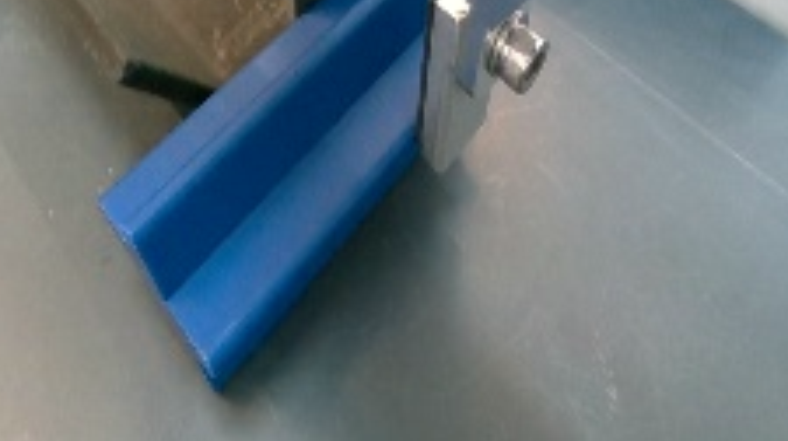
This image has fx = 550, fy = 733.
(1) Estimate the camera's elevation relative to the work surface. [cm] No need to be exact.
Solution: around 13 cm
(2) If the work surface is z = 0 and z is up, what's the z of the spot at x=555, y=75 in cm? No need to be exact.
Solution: around 0 cm
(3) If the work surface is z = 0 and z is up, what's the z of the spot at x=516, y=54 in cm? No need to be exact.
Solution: around 5 cm
